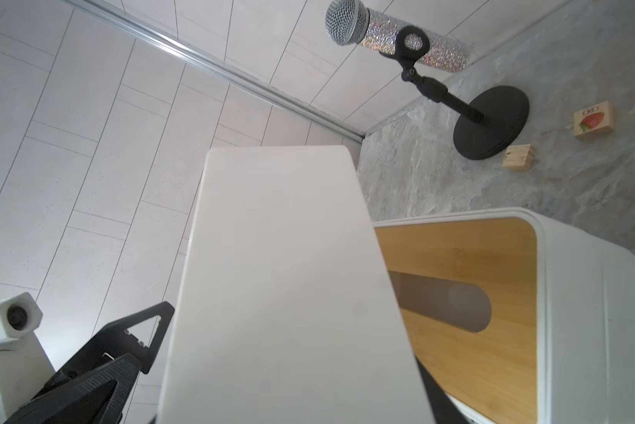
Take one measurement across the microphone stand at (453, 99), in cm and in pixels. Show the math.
Real size ≈ 19.9 cm
Opposite edges: (402, 68), (515, 137)
Size in pixels = √((515 - 402)² + (137 - 68)²) = 132 px
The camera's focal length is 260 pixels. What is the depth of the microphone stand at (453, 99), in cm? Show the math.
Distance = focal length · real size / size in pixels = 260 · 19.9 / 132 = 39.2 cm
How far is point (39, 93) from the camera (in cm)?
61.8
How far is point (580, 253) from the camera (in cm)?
15.7
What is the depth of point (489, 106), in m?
0.431
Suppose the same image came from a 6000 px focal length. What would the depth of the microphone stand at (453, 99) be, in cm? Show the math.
Distance = focal length · real size / size in pixels = 6000 · 19.9 / 132 = 904.5 cm
